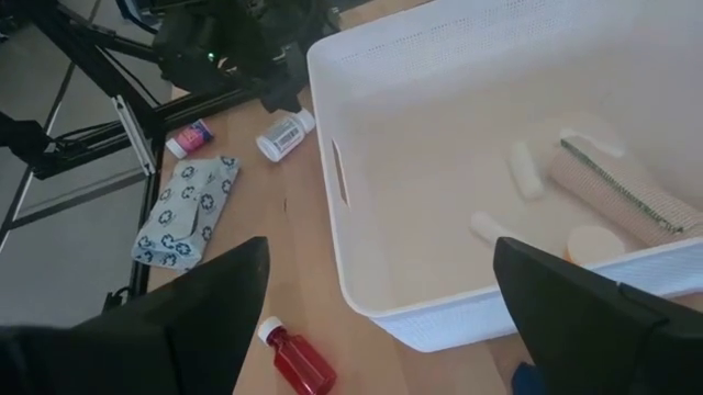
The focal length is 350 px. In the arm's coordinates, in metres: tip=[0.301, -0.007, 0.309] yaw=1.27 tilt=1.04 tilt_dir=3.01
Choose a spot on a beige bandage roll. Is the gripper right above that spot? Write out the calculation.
Beige bandage roll: at (615, 189)
Going straight down, the gripper lands: below the image
Offset right in the image ≈ 0.213 m
Offset up in the image ≈ 0.185 m
Image right, in the arm's axes = (cos(yaw), sin(yaw)) = (cos(1.27), sin(1.27)) = (0.296, 0.955)
Image up, in the arm's axes = (-sin(yaw), cos(yaw)) = (-0.955, 0.296)
Move = offset right * image right + offset up * image up = 0.213 * (0.296, 0.955) + 0.185 * (-0.955, 0.296) = (-0.114, 0.258) m
New position = tip + move = (0.301, -0.007) + (-0.114, 0.258) = (0.187, 0.251) m
Distance to move = sqrt((-0.114)^2 + 0.258^2) = 0.282 m
Lined up (within 0.02 m)? 0.282 >= 0.02, so no
